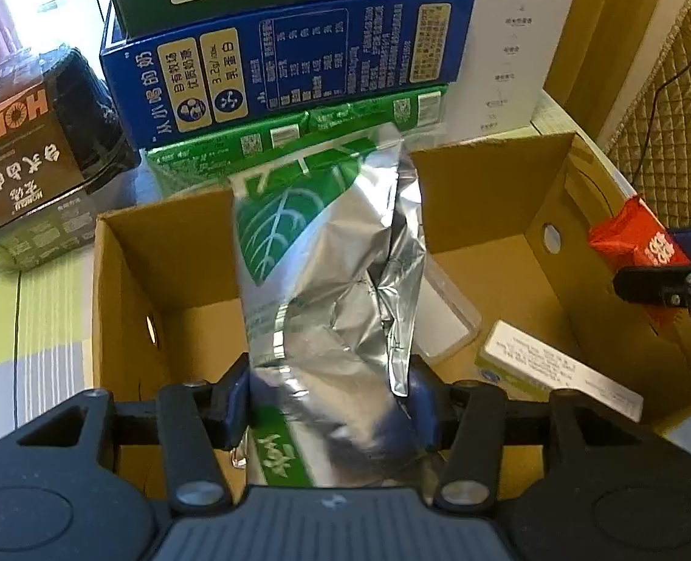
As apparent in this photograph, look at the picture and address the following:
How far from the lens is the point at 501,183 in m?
0.317

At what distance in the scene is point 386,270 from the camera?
142 millimetres

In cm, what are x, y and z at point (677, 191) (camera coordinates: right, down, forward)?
(66.6, -16.6, 71.5)

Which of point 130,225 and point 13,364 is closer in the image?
point 130,225

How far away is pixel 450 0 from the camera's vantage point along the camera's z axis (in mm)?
291

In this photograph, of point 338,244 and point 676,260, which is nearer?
point 338,244

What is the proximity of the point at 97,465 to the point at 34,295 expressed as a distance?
375mm

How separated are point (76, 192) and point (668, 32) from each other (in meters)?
1.022

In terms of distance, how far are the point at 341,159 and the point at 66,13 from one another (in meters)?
1.515

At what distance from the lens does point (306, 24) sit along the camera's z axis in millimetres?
272

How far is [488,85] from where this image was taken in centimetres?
40.4

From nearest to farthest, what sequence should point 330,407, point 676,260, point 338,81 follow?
point 330,407, point 676,260, point 338,81

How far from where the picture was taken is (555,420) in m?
0.082

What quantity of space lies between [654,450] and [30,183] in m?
0.376

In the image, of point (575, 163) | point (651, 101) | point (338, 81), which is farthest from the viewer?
point (651, 101)

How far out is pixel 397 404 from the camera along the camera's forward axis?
0.409 feet

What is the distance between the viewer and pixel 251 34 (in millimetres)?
264

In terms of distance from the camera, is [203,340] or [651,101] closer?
[203,340]

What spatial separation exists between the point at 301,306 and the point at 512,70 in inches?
15.31

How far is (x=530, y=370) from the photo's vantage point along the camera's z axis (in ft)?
0.858

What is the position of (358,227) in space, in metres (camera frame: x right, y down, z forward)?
(0.004, -0.016, 0.140)

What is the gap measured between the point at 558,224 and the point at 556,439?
0.310m

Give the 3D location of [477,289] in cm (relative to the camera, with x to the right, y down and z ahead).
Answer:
(11.1, 0.8, 37.2)
